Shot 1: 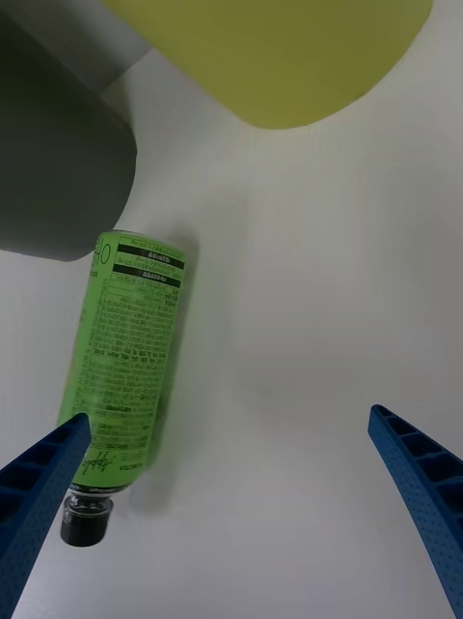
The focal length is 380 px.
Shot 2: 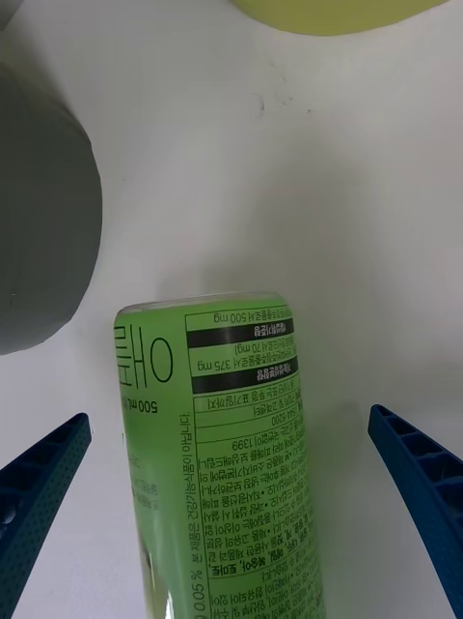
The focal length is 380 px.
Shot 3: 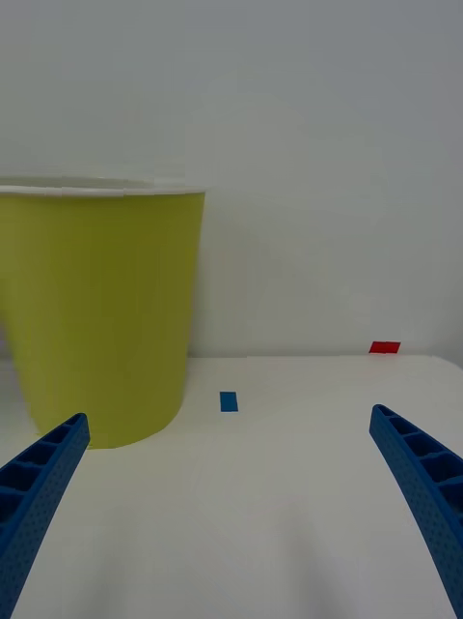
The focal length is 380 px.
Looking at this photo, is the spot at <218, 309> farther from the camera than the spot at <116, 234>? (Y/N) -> Y.
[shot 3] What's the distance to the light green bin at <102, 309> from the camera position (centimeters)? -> I'd say 28.5 centimetres.
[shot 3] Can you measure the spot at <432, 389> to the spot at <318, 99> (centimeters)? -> roughly 36.7 centimetres
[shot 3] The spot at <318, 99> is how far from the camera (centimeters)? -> 41.1 centimetres.
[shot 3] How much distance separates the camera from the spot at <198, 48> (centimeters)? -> 38.2 centimetres from the camera.
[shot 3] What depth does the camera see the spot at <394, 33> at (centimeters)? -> It's about 39.2 centimetres away.
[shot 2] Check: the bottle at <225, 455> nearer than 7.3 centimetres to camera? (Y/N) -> N.
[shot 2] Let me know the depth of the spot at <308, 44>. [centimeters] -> 15.2 centimetres or so.
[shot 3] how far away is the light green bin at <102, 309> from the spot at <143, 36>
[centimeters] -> I'd say 28.8 centimetres.
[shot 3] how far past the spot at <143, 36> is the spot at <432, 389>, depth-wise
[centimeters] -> Something like 8.9 centimetres.
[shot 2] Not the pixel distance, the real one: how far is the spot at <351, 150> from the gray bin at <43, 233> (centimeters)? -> Roughly 13.5 centimetres in a straight line.
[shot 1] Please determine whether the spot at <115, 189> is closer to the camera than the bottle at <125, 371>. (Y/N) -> N.
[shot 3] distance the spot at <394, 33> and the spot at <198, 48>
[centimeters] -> Approximately 20.6 centimetres.
